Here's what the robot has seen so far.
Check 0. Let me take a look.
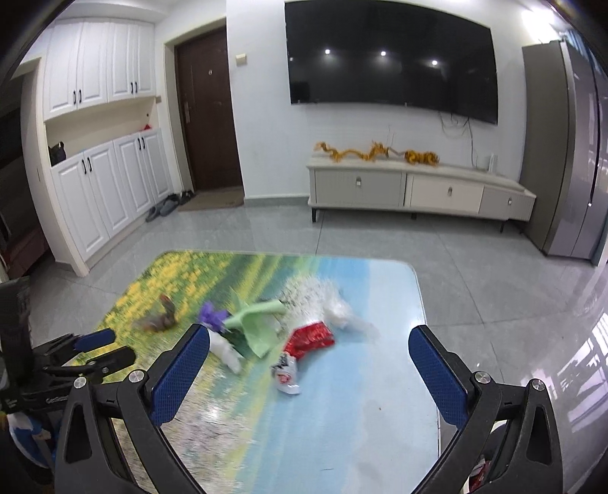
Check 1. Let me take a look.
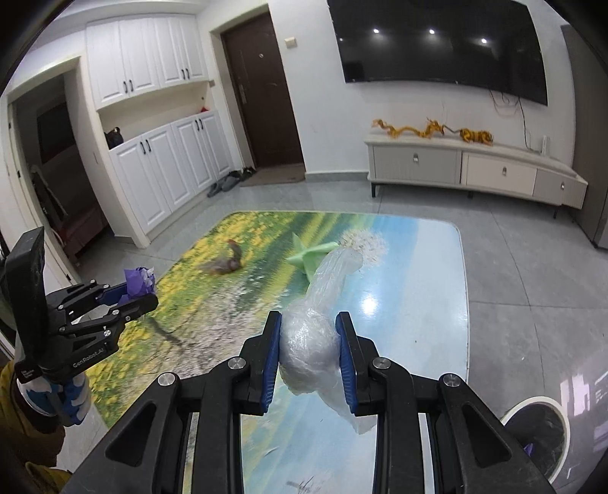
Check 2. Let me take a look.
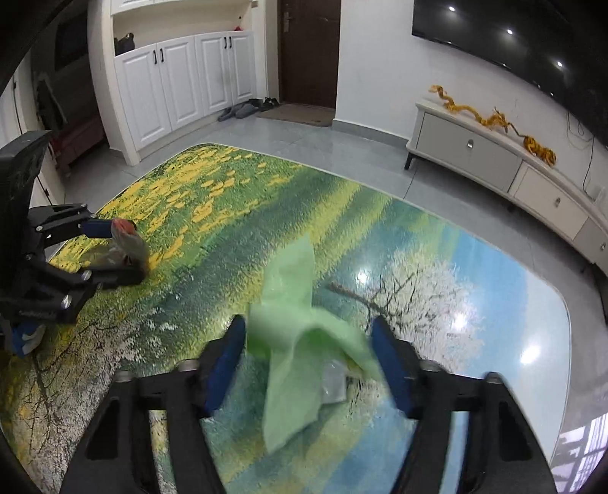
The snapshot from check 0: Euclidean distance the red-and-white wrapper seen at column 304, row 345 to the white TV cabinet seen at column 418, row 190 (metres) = 1.41
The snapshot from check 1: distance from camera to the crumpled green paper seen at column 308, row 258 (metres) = 0.35
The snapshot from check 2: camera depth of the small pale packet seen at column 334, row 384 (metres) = 0.12
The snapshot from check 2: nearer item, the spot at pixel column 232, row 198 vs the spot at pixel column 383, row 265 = spot at pixel column 383, row 265
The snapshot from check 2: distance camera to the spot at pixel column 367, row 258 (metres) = 0.17
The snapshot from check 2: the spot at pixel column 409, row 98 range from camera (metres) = 1.12
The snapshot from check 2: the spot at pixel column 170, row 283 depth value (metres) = 0.16
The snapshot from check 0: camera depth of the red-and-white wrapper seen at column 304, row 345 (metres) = 0.27
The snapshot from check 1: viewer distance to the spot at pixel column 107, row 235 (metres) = 2.45
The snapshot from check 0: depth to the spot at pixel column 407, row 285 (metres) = 0.36
